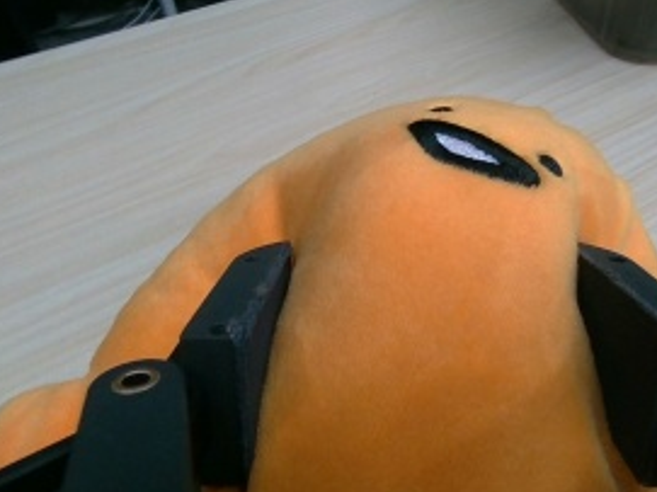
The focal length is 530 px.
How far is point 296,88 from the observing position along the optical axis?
0.310m

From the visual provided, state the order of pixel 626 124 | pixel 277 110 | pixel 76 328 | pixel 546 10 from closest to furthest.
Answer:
pixel 76 328 → pixel 626 124 → pixel 277 110 → pixel 546 10

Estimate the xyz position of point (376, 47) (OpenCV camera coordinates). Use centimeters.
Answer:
(3.2, -12.7, 33.6)

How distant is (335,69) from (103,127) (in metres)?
0.136

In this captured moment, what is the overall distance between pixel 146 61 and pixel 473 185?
1.019ft

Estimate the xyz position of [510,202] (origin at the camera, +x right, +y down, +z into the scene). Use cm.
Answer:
(3.4, -0.8, 9.5)

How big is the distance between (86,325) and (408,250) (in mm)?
160

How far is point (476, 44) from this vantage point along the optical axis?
32.7 centimetres

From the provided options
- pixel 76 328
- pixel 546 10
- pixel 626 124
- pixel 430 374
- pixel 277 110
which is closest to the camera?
pixel 430 374

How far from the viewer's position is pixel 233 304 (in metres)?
0.081

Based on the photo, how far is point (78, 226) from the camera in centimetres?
24.6

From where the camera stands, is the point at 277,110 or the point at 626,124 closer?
the point at 626,124

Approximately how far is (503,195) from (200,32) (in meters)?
0.333

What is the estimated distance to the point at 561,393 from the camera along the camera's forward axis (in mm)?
81

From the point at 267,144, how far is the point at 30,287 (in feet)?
0.406

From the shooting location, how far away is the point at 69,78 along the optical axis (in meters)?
0.344

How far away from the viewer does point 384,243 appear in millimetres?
89

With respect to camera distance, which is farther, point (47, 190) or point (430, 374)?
point (47, 190)

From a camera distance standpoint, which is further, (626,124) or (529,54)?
(529,54)

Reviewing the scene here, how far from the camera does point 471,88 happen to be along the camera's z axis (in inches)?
11.53

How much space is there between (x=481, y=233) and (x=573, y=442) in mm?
37

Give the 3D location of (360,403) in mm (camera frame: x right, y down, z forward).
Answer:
(5, 24, 80)

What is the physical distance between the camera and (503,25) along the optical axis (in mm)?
341
